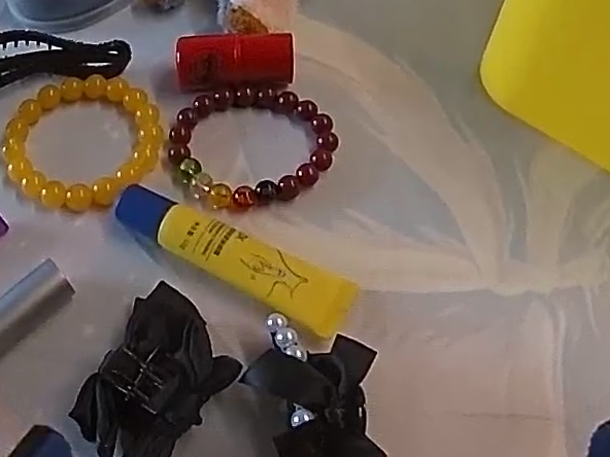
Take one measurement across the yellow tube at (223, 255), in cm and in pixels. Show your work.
Real size ≈ 10.0 cm
Endpoints: (116, 204), (345, 314)
Size in the image = sqrt((345 - 116)^2 + (314 - 204)^2) = 254 px
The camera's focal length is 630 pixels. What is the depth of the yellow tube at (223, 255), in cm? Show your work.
Depth = focal length * real size / size in the image = 630 * 10.0 / 254 = 24.8 cm
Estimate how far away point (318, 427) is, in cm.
19.6
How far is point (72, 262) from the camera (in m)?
0.24
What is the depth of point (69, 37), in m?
0.30
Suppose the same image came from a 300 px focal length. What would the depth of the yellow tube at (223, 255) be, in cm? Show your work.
Depth = focal length * real size / size in the image = 300 * 10.0 / 254 = 11.8 cm
